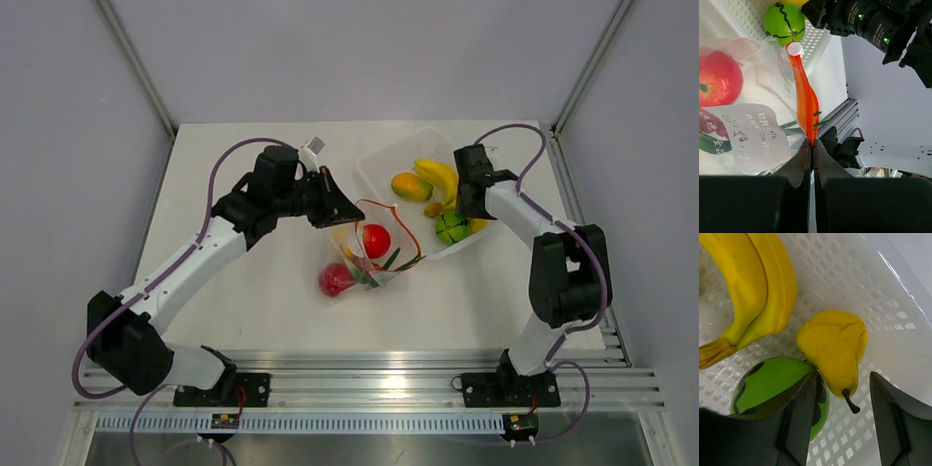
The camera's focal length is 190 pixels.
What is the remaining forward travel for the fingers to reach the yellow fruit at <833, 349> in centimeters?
1.5cm
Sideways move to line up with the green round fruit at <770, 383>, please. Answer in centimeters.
left by 5.4cm
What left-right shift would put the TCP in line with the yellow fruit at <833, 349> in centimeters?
left by 0.7cm
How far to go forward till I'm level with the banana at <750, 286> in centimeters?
3.3cm
